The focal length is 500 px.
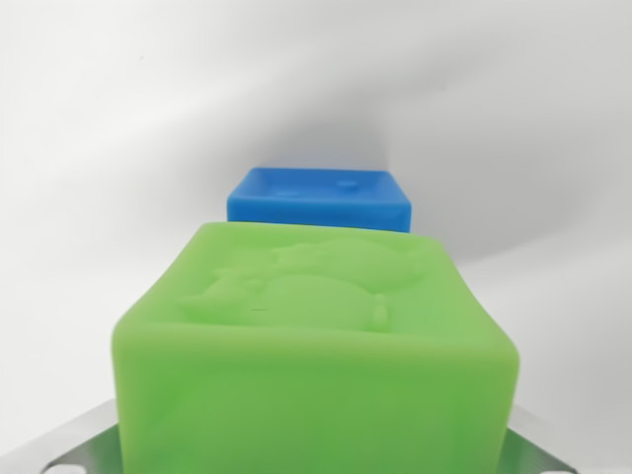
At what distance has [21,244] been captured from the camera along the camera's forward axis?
205 millimetres

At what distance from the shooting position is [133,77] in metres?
0.18

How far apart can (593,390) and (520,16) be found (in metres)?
0.16

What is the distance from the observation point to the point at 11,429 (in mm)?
233

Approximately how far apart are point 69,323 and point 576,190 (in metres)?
0.21

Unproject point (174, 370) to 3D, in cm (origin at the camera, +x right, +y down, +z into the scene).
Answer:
(-2.1, 1.8, 7.0)

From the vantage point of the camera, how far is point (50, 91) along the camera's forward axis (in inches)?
7.35

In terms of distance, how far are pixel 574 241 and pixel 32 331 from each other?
0.23 meters

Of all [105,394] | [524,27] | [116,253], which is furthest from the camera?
[105,394]

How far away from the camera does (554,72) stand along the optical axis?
0.18m

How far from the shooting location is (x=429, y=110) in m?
0.19

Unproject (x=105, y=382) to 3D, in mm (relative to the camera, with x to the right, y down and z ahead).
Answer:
(-98, 64, 225)

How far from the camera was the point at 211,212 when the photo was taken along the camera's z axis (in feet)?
0.66

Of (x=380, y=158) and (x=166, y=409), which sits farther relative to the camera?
(x=380, y=158)

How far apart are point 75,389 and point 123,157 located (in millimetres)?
110

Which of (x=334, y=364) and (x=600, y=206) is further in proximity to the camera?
(x=600, y=206)

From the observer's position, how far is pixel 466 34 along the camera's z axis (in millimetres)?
179

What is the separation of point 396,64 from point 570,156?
0.07 meters

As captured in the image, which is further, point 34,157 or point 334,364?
point 34,157

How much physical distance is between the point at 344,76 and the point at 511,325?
0.12 metres

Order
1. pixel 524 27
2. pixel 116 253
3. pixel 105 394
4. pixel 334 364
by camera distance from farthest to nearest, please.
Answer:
pixel 105 394 > pixel 116 253 > pixel 524 27 > pixel 334 364

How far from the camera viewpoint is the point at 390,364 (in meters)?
0.07

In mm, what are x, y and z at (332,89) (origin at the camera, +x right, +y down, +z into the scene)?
(3, -55, 185)
